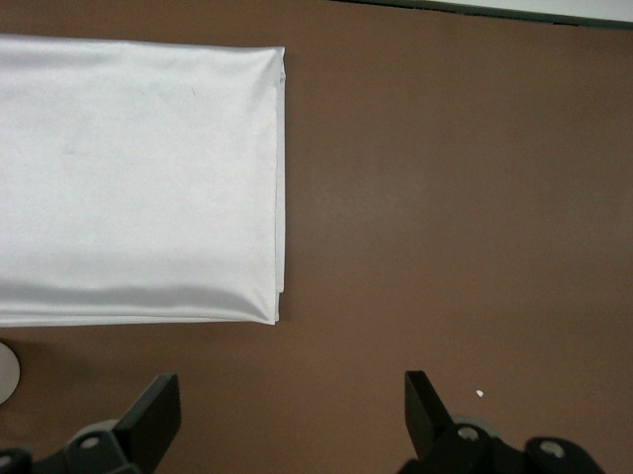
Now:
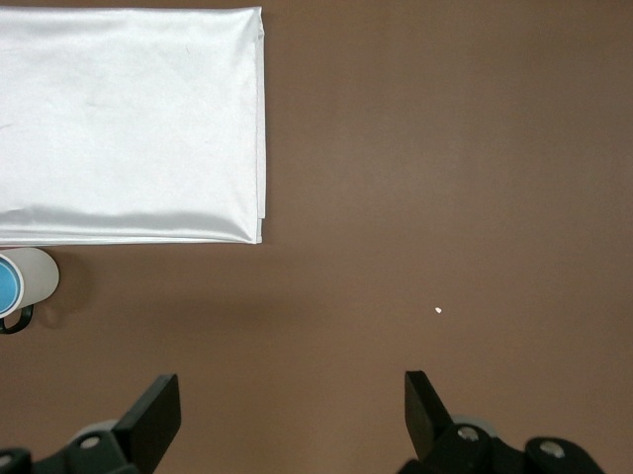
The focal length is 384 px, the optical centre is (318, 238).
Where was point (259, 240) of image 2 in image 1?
[277, 319]
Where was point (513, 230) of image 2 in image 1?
[560, 302]
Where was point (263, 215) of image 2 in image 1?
[282, 289]
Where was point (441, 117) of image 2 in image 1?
[482, 176]
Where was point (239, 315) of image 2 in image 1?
[249, 409]
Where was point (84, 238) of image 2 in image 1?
[54, 318]
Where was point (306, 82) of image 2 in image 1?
[333, 133]
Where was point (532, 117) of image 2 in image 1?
[577, 178]
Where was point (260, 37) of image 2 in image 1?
[281, 80]
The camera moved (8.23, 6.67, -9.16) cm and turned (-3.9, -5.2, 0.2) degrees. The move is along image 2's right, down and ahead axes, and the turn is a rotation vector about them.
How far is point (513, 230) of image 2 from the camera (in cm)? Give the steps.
In image 1: (560, 302)
Lens distortion: small
Without the rotation = (560, 302) rotated by (3.9, 5.2, -0.2) degrees = (609, 278)
Disparity in x = 609 - 513 = 96 px
Pixels from centre = 609 - 318 = 291 px
Depth = (focal length * move right - pixels from centre * move ahead) / disparity = (384 * 8.23 - 291 * (-9.16)) / 96 = (3160.32 - (-2665.56)) / 96 = 5825.88 / 96 = 60.7 cm
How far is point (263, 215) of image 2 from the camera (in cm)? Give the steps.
In image 1: (282, 289)
Lens distortion: small
Without the rotation = (282, 289) rotated by (3.9, 5.2, -0.2) degrees = (317, 262)
Disparity in x = 317 - 263 = 54 px
Pixels from centre = 317 - 318 = -1 px
Depth = (focal length * move right - pixels from centre * move ahead) / disparity = (384 * 8.23 - (-1) * (-9.16)) / 54 = (3160.32 - 9.16) / 54 = 3151.16 / 54 = 58.4 cm
